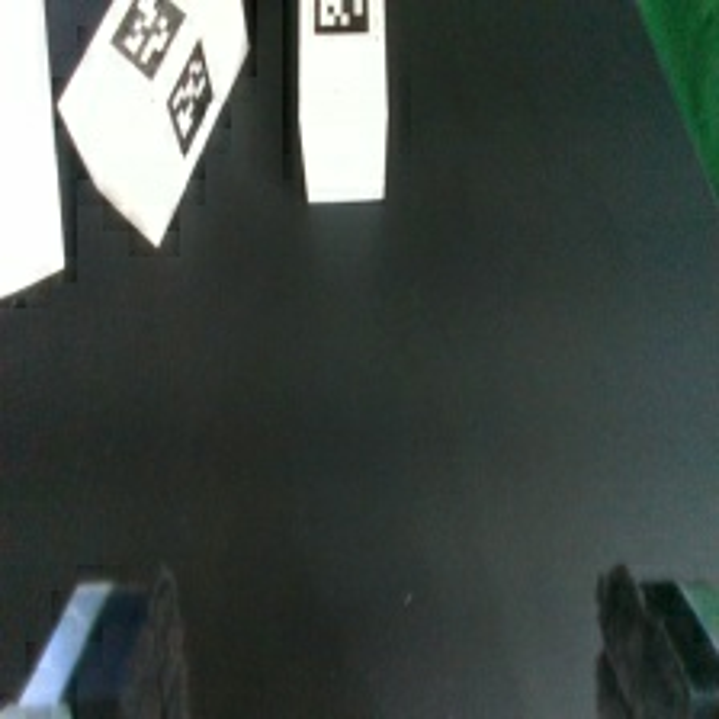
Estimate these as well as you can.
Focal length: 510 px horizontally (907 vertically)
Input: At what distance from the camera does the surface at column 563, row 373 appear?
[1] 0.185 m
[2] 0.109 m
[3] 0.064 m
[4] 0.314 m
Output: 1
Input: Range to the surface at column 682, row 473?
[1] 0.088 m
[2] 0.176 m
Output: 2
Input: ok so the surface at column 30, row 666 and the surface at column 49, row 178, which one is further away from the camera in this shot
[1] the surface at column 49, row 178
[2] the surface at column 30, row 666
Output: 1
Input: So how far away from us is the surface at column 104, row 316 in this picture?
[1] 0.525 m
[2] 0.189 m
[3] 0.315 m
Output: 2
